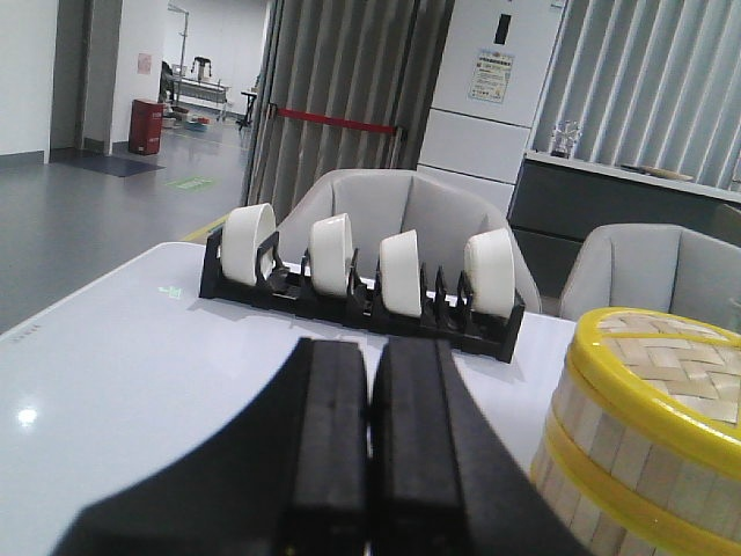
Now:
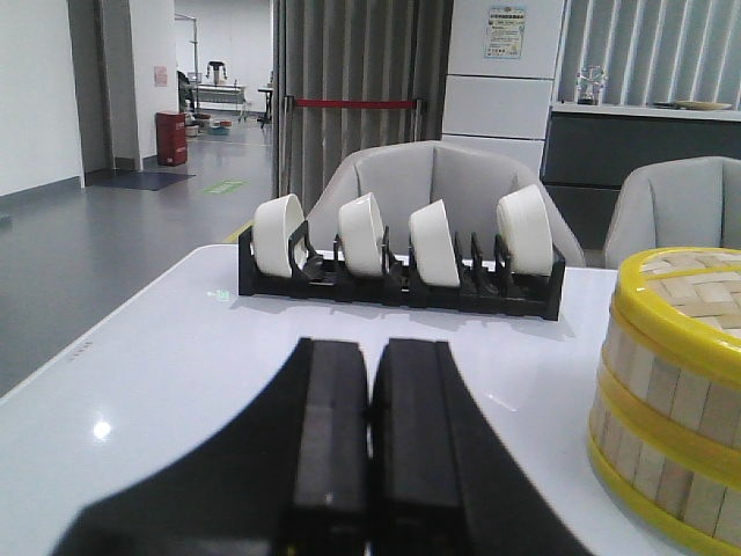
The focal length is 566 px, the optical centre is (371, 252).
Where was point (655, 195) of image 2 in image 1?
[615, 254]
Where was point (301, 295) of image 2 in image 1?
[262, 306]
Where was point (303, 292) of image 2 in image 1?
[265, 302]
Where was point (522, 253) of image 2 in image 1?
[485, 292]
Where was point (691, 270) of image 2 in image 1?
[645, 333]
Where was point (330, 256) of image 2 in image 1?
[297, 270]
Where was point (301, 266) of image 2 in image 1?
[266, 277]
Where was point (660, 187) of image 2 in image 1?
[620, 247]
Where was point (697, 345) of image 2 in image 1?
[644, 406]
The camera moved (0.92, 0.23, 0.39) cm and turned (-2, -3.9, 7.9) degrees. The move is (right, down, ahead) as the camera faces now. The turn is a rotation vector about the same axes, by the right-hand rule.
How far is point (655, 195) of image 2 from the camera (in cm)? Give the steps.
Same point in image 1: (615, 254)
Lens distortion: small
Corrected for the turn = (615, 254) rotated by (2, 3.9, -7.9) degrees = (659, 197)
Shift in x = 659 - 655 = 4 px, too small to triangulate
Depth ~ 105.8 cm
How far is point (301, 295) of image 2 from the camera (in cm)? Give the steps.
Same point in image 1: (262, 306)
Lens distortion: small
Corrected for the turn = (262, 306) rotated by (2, 3.9, -7.9) degrees = (309, 297)
Shift in x = 309 - 301 = 8 px, too small to triangulate
Depth ~ 72.4 cm
